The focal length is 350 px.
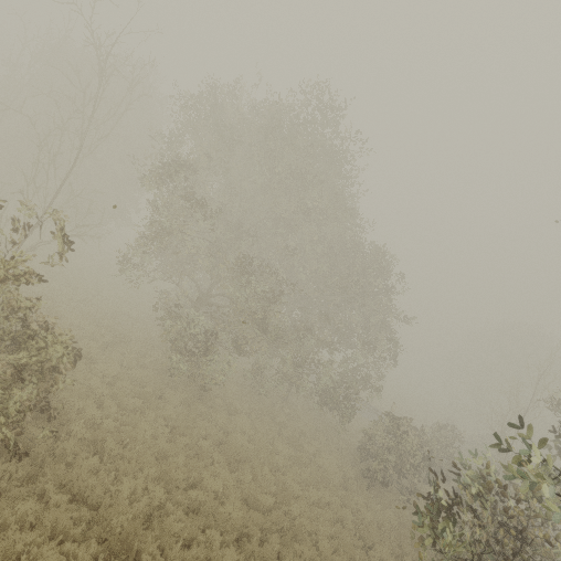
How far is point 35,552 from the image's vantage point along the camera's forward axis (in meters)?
7.33

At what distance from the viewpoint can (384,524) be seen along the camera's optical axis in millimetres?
14773

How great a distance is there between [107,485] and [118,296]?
17.3 metres

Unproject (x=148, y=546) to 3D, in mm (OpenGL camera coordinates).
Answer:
(-2854, -5771, -8461)

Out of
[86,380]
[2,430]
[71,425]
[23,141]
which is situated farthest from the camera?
[23,141]

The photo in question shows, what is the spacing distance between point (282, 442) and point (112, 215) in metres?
25.7

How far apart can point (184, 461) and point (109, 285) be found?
57.3ft

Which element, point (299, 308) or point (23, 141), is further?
point (23, 141)

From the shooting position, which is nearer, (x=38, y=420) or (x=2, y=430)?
(x=2, y=430)

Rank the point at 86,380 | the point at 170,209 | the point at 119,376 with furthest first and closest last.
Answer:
the point at 170,209 > the point at 119,376 > the point at 86,380

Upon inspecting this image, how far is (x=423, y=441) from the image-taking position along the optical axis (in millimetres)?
21299

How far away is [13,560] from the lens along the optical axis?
24.0 ft

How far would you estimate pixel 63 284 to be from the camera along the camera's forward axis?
21492 millimetres

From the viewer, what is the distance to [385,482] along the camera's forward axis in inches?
683

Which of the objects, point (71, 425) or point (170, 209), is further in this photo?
point (170, 209)

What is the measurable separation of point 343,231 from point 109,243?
105ft

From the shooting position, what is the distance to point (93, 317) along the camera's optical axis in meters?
19.2

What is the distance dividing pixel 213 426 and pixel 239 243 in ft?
27.3

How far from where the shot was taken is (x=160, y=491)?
32.4ft

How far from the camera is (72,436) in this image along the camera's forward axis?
34.3 feet

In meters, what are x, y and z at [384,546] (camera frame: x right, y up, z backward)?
(3.82, -9.50, -13.39)

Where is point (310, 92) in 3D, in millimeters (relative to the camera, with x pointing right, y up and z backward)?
(1411, 8622, -15393)
